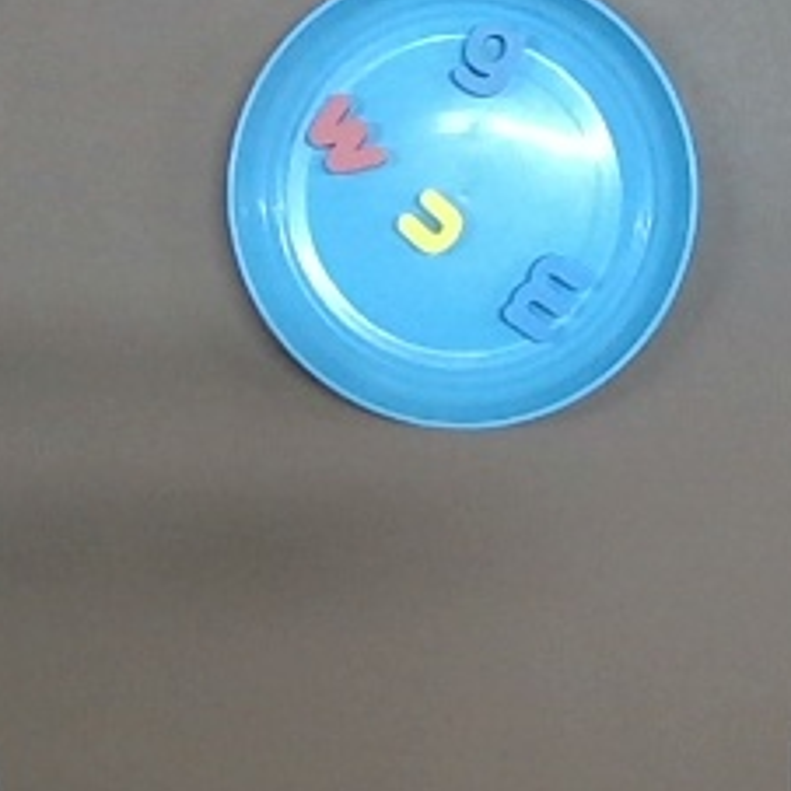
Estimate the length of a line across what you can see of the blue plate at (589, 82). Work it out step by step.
True size ≈ 19.8 cm
Edge pixels: (225, 194), (698, 194)
Size in the image = 698 - 225 = 473 px
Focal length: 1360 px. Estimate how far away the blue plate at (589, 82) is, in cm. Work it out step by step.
Distance from the camera = focal length · true size / size in the image = 1360 · 19.8 / 473 = 56.9 cm
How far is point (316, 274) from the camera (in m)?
0.585
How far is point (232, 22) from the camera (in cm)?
58.6
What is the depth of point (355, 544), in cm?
59.9
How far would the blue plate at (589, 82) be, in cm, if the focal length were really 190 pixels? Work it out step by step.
Distance from the camera = focal length · true size / size in the image = 190 · 19.8 / 473 = 8.0 cm
